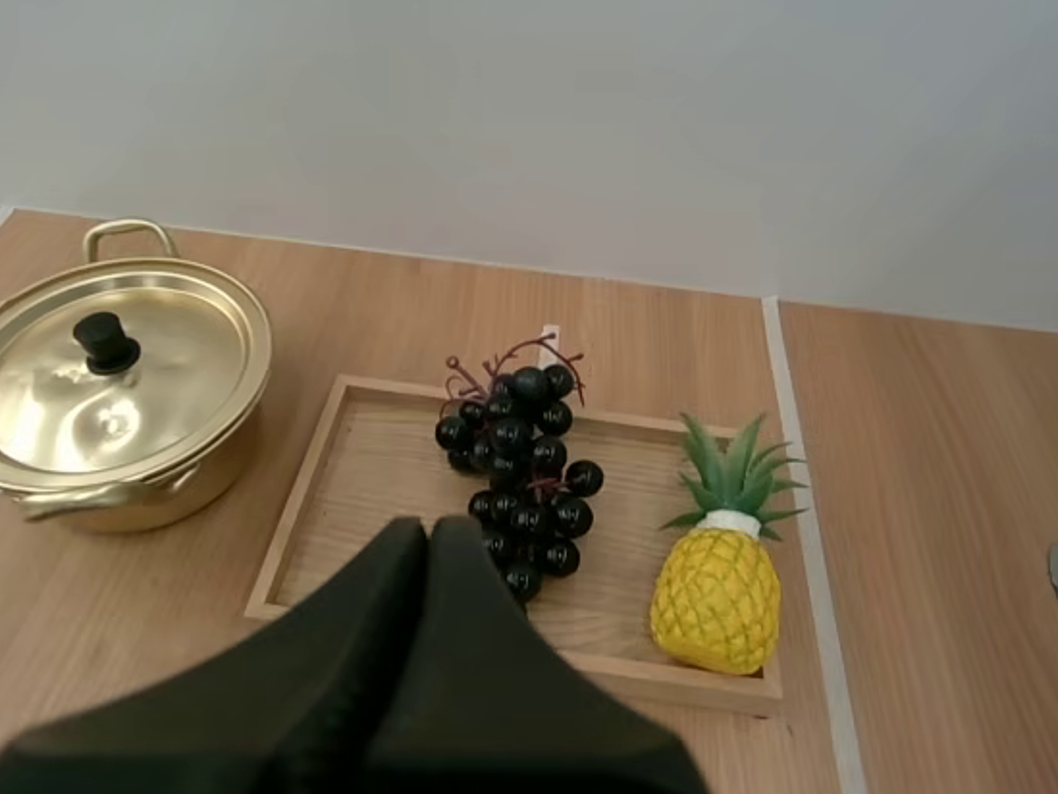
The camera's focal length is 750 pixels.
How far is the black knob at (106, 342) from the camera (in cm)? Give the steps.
Real size ≈ 3.6 cm
Edge pixels: (93, 315), (120, 370)
Apparent size = √((120 − 93)² + (370 − 315)²) = 61 px
Depth = focal length × real size / apparent size = 750 × 3.6 / 61 = 44.3 cm
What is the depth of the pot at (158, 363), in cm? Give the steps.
Real size ≈ 17.6 cm
Edge pixels: (20, 295), (219, 494)
Apparent size = √((219 − 20)² + (494 − 295)²) = 281 px
Depth = focal length × real size / apparent size = 750 × 17.6 / 281 = 47.0 cm
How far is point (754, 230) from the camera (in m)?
0.61
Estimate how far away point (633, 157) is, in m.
0.57
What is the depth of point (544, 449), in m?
0.45
